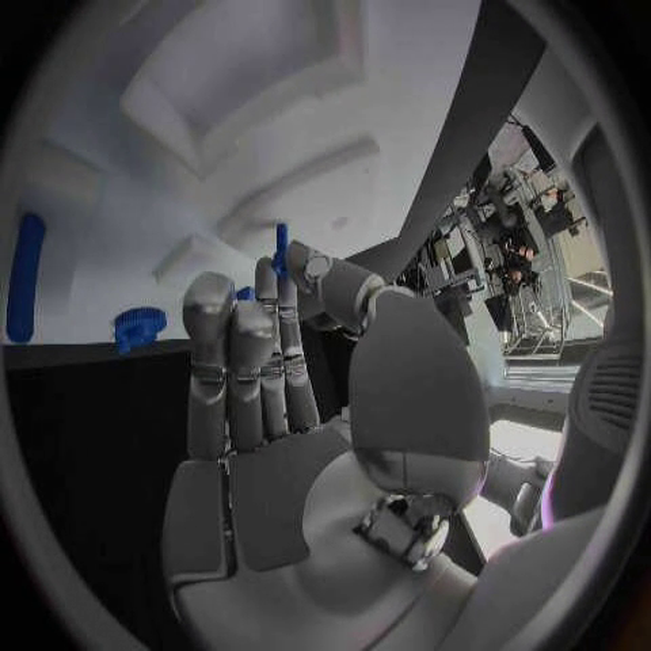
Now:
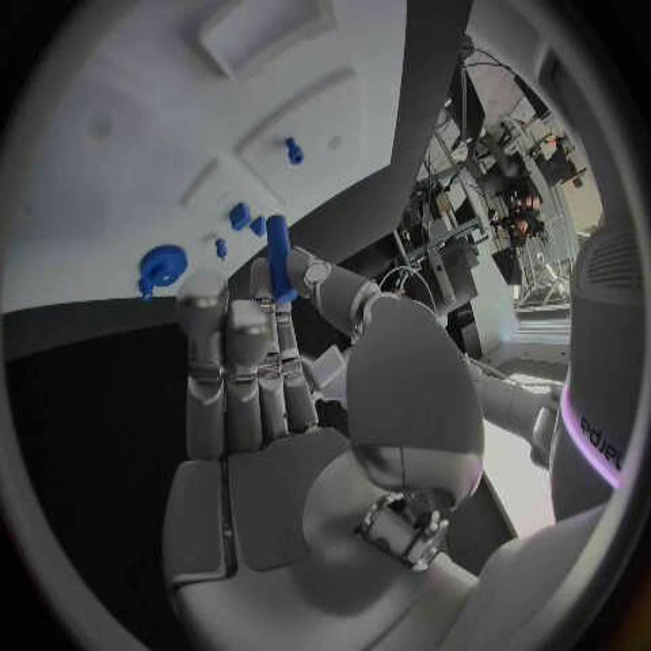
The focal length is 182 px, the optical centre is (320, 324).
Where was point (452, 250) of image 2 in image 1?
[447, 298]
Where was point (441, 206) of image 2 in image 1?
[439, 253]
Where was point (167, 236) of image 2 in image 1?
[143, 299]
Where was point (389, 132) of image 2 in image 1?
[404, 208]
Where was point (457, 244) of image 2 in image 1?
[453, 293]
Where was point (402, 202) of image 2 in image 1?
[405, 260]
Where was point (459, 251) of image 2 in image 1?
[453, 300]
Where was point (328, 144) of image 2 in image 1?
[332, 222]
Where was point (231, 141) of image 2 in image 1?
[208, 220]
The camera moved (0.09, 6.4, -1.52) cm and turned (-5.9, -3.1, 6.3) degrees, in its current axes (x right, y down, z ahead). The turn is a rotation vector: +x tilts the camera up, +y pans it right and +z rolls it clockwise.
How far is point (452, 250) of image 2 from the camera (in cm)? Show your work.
Same point in image 1: (447, 298)
Lens distortion: too large to triangulate
Estimated depth ≈ 109.5 cm
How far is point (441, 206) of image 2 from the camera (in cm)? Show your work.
Same point in image 1: (439, 253)
Lens distortion: too large to triangulate
Estimated depth ≈ 102.3 cm
